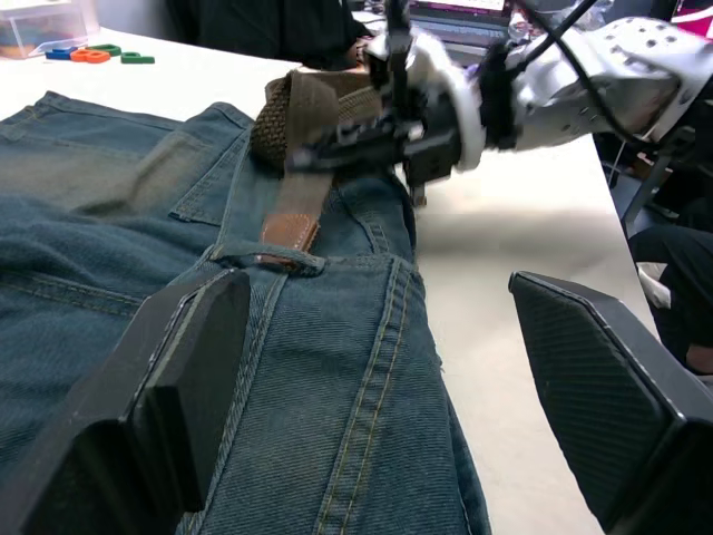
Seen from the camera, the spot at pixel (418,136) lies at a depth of 264 millimeters.
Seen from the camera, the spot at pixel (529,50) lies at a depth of 252 millimeters.
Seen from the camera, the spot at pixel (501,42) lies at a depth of 262 millimeters.
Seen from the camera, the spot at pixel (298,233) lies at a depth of 251 millimeters.
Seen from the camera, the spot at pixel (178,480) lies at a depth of 63 millimeters.
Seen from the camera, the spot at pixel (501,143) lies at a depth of 276 millimeters.
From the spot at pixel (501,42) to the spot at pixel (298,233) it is 168 millimeters.
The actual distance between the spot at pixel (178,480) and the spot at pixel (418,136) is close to 238 millimeters.
